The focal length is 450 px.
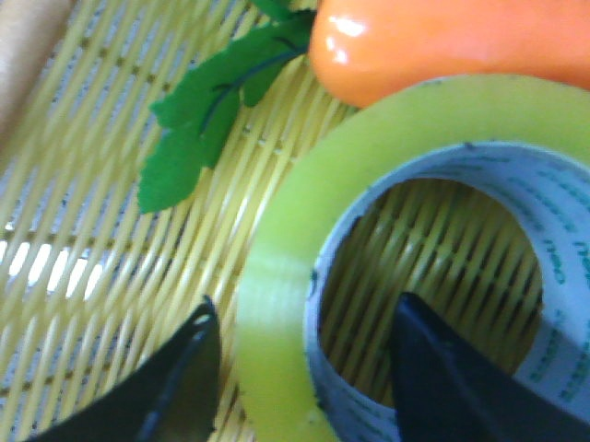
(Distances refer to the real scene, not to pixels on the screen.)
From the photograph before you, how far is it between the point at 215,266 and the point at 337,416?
6.4 centimetres

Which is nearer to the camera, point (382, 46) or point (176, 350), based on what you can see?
point (176, 350)

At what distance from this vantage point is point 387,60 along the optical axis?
11.7 cm

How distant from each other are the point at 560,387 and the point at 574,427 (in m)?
0.078

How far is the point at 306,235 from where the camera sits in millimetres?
96

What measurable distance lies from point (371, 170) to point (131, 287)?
0.082 meters

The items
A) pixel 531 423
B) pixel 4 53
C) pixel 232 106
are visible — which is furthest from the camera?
pixel 232 106

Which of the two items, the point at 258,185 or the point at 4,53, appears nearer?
the point at 4,53

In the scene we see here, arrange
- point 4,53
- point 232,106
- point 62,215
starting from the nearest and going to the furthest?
point 4,53
point 62,215
point 232,106

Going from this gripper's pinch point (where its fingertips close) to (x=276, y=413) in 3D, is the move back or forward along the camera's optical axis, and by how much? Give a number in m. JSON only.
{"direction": "back", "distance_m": 0.027}

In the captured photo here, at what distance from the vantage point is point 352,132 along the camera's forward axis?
9.9cm

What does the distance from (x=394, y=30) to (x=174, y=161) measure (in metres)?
0.066

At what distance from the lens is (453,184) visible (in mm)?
148

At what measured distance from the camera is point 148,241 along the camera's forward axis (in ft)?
0.444

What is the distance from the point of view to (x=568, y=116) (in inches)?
3.90

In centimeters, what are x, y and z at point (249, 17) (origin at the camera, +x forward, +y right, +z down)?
(12.1, -1.3, -5.2)

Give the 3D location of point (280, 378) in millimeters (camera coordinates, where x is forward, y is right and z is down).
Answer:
(91, -4, 34)

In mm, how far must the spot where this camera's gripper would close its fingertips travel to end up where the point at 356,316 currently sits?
35

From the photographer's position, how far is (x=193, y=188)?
0.138 meters

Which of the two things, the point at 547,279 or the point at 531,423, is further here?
the point at 547,279

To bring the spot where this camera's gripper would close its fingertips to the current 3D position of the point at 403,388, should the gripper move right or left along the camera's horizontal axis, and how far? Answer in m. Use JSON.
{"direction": "right", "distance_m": 0.022}

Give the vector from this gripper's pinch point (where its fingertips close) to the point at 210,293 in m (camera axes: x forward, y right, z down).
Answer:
(0.027, -0.029, -0.006)

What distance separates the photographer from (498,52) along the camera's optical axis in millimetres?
119

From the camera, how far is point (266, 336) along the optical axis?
0.093 meters

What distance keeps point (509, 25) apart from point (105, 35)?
98mm

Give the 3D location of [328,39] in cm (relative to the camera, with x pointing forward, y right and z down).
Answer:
(11.5, 0.8, -4.4)

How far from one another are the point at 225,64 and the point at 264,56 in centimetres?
1.5
